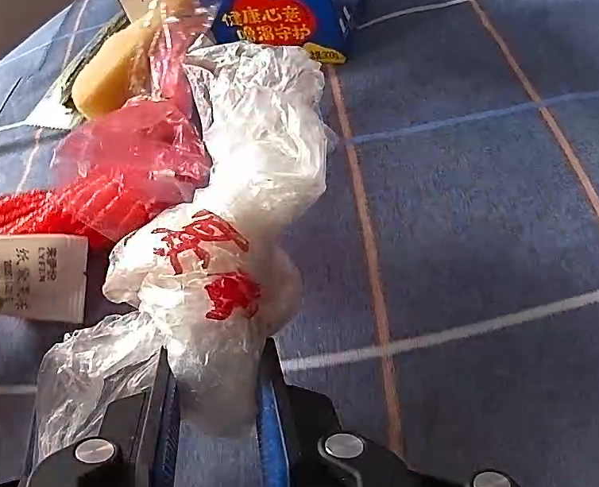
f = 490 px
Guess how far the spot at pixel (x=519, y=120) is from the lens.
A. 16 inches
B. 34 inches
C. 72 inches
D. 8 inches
D. 8 inches
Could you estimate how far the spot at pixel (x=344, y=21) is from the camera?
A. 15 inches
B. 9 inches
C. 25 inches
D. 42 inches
B. 9 inches
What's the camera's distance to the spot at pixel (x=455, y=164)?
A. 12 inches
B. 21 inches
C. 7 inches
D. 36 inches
C. 7 inches
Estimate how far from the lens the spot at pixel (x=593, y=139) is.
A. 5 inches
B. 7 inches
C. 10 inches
B. 7 inches
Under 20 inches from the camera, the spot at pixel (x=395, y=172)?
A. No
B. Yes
B. Yes
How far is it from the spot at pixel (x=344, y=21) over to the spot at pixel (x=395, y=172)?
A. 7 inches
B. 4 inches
B. 4 inches
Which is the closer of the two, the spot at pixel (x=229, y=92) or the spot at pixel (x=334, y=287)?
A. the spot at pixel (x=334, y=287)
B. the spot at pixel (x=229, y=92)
B. the spot at pixel (x=229, y=92)
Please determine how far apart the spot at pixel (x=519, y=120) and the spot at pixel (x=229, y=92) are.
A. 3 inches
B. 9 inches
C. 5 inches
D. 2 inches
C. 5 inches
